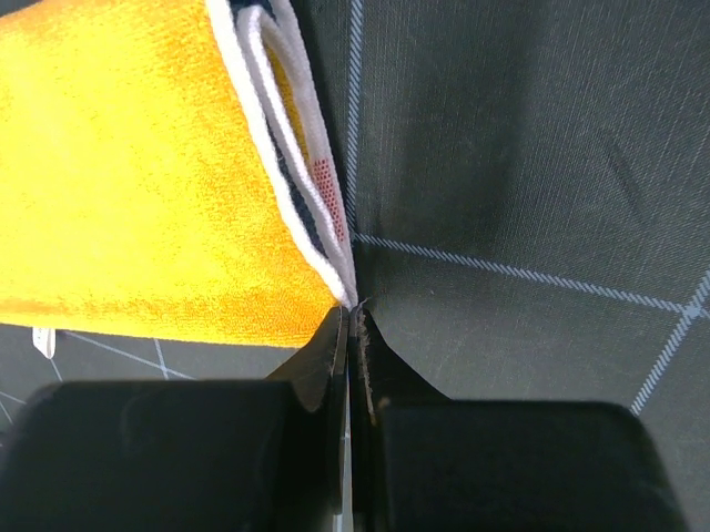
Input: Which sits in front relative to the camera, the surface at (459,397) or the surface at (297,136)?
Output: the surface at (297,136)
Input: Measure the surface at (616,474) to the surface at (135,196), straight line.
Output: 173 millimetres
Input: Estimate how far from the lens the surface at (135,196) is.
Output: 164 millimetres
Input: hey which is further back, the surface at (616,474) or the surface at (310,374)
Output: the surface at (310,374)
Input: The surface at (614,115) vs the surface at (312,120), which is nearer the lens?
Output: the surface at (614,115)
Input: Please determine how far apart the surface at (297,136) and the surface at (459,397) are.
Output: 115 millimetres
